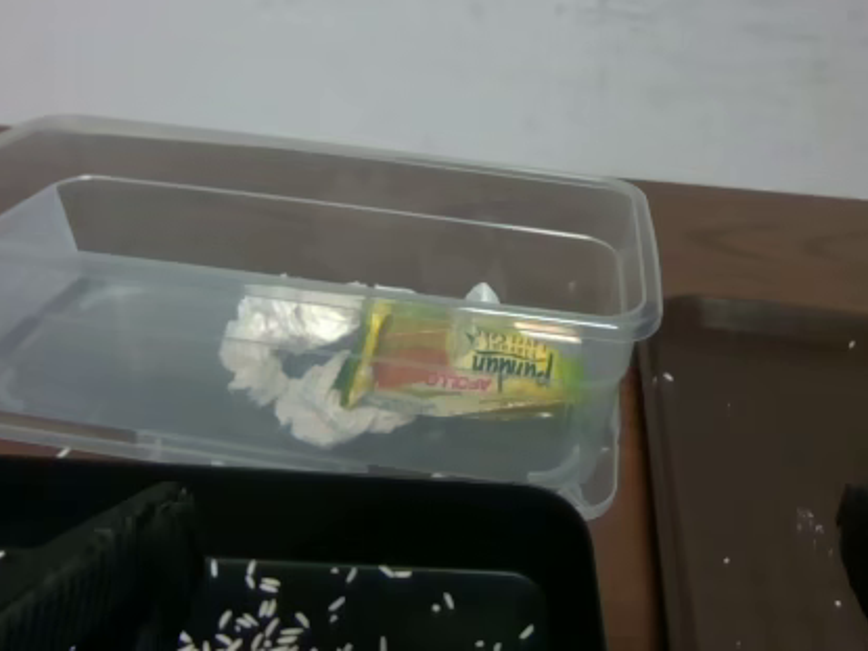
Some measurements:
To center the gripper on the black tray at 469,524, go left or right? Left.
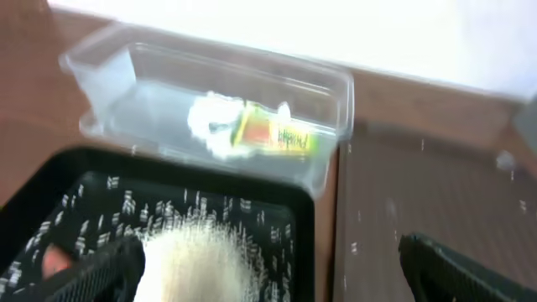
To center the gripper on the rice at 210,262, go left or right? Left.
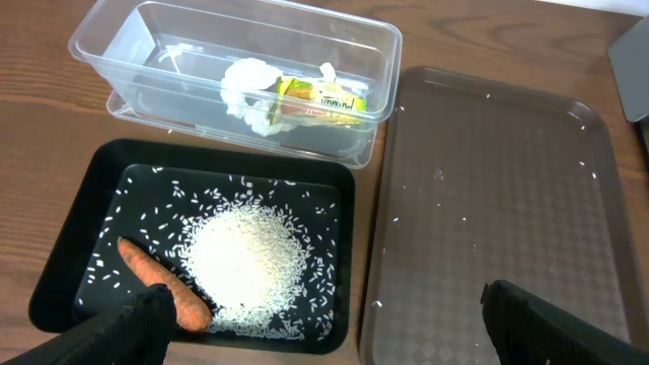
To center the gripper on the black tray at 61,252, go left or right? Left.
